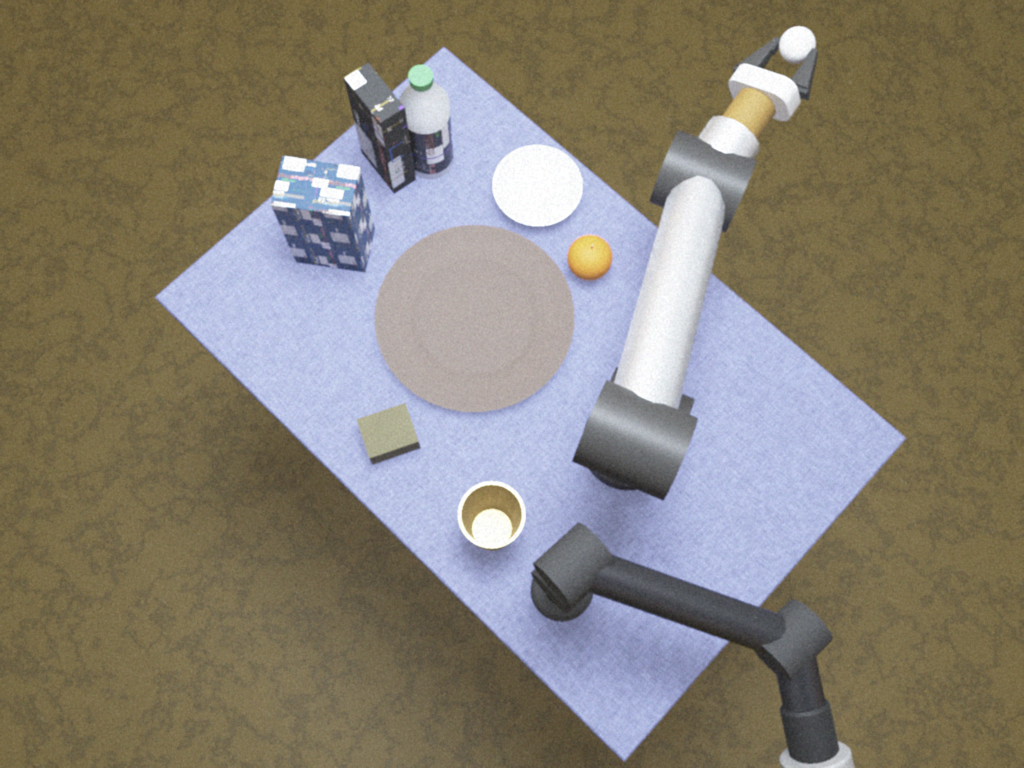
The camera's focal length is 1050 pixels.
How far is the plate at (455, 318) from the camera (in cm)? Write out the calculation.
True size ≈ 26.7 cm
Endpoints: (374, 318), (574, 318)
Size in the image = 574 - 374 = 200 px
Distance from the camera = focal length · true size / size in the image = 1050 · 26.7 / 200 = 140.2 cm
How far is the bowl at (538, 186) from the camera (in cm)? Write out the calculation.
True size ≈ 12.2 cm
Endpoints: (493, 186), (581, 186)
Size in the image = 581 - 493 = 88 px
Distance from the camera = focal length · true size / size in the image = 1050 · 12.2 / 88 = 145.6 cm
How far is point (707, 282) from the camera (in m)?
1.159
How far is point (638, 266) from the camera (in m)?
1.442
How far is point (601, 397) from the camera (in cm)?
102.4
